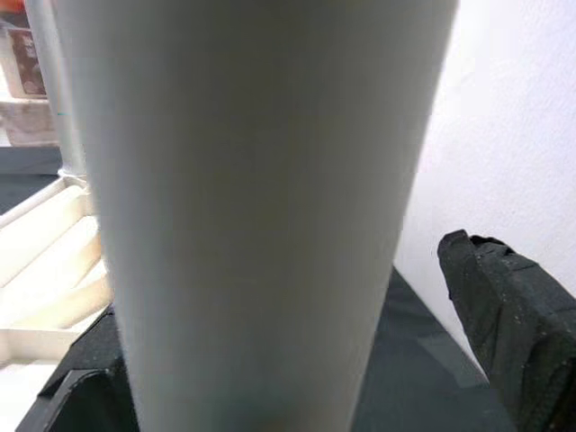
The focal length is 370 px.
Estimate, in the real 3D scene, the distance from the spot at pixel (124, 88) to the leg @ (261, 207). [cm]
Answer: My estimate is 1.7cm.
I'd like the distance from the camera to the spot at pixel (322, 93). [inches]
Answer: Roughly 1.4in from the viewpoint.
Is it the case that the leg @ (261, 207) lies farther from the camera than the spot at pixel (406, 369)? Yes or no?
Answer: no
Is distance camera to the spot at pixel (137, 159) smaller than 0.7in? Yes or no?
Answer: no
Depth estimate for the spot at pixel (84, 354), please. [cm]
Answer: It's 6.4cm away.
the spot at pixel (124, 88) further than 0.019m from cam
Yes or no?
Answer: yes
